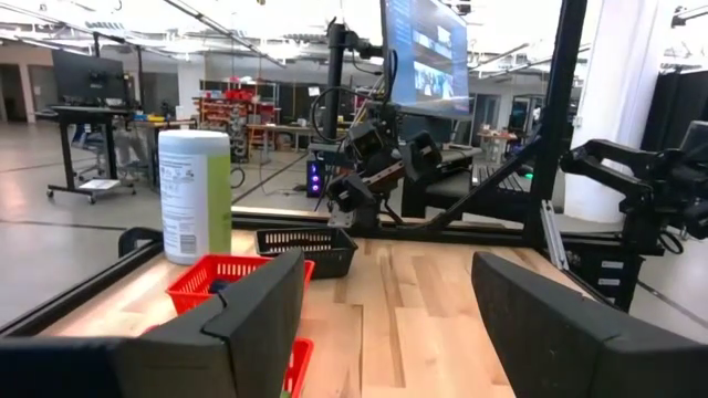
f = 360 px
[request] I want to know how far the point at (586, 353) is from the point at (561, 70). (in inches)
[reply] It comes to 28.5 in.
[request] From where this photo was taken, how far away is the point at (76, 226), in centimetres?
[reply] Roughly 229.4 cm from the viewpoint.
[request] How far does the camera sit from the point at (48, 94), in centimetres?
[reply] I'd say 409.3 cm.
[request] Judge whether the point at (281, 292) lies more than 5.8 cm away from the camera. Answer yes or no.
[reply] yes
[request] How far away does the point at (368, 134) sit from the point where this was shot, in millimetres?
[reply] I'd say 556 mm.
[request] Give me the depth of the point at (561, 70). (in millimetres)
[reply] About 647 mm from the camera.
